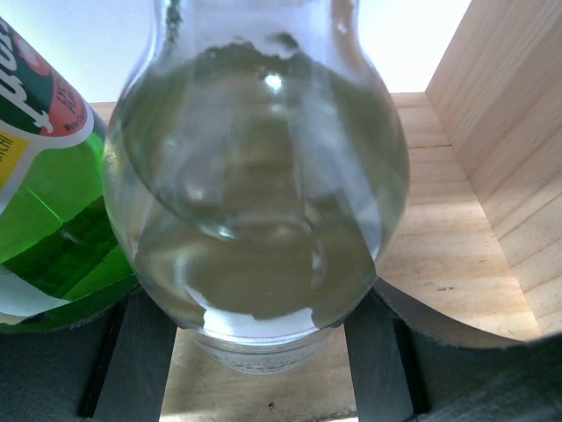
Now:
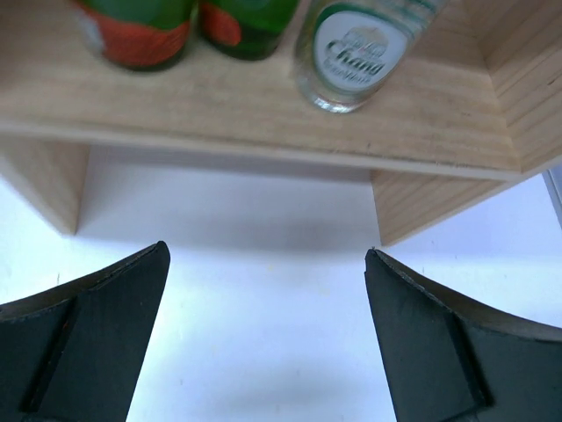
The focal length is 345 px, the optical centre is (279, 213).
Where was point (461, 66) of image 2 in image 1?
[432, 195]
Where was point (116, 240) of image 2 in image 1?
out of view
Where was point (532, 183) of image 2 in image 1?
out of view
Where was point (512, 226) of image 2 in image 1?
out of view
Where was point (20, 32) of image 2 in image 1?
out of view
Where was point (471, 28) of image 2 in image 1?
[444, 126]
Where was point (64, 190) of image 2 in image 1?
out of view
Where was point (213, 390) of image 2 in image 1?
out of view
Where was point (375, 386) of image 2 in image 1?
out of view
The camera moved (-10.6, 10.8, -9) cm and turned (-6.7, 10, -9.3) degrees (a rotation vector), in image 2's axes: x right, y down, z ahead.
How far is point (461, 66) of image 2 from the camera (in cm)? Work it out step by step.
Match in image 1: (432, 195)
Lens distortion: small
Corrected for the turn = (432, 195) rotated by (6.7, -10, 9.3) degrees = (370, 176)
Shift in y = 176 - 66 = 110 px
Pixels from centre = 176 - 213 = -37 px
Depth = (focal length * move down - pixels from centre * move ahead) / shift = (345 * 10.8 - (-37) * (-9)) / 110 = (3726 - 333) / 110 = 3393 / 110 = 30.8 cm
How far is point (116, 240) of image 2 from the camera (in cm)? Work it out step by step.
Match in image 1: out of view, so can't triangulate
Depth ≈ 37.4 cm
